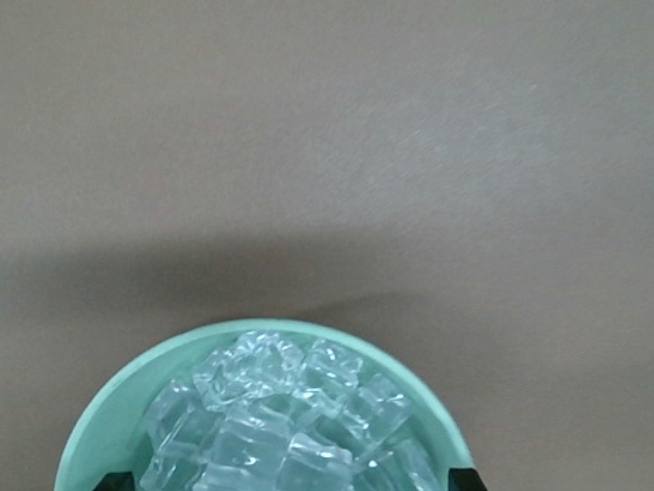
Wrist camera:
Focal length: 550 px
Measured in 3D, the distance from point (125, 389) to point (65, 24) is 138 mm.
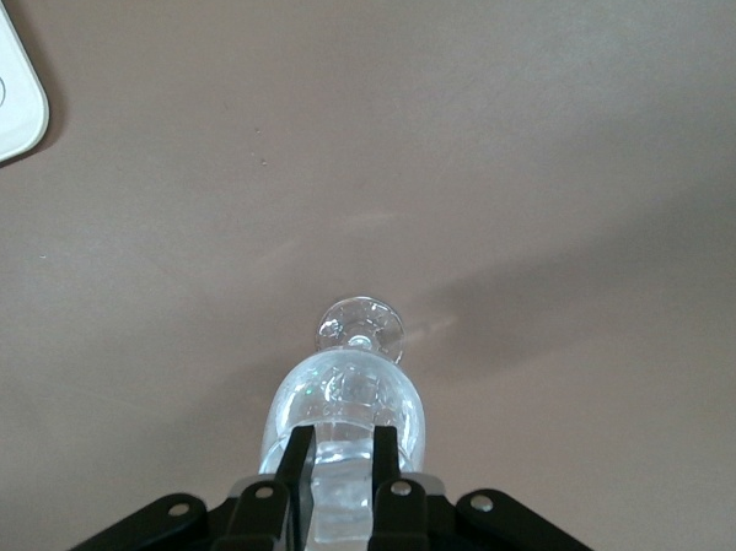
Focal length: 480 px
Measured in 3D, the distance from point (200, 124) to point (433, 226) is 190 mm.
